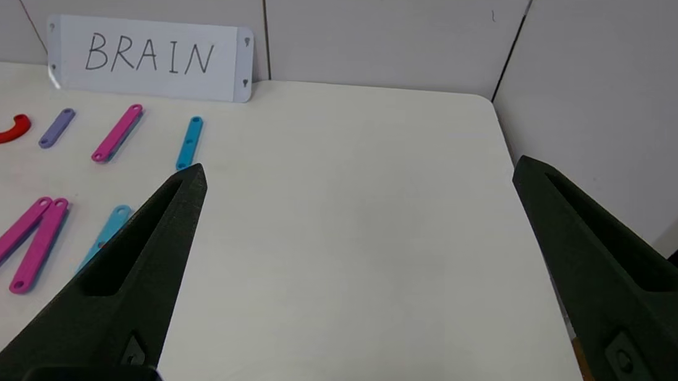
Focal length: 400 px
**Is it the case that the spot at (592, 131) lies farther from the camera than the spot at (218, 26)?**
No

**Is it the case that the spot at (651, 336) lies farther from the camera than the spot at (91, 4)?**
No

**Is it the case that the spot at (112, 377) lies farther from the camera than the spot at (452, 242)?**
No

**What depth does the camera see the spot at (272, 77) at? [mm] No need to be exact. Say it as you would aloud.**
Six hundred ninety-nine millimetres

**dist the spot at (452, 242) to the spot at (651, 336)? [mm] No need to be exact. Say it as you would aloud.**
Four hundred twenty-three millimetres

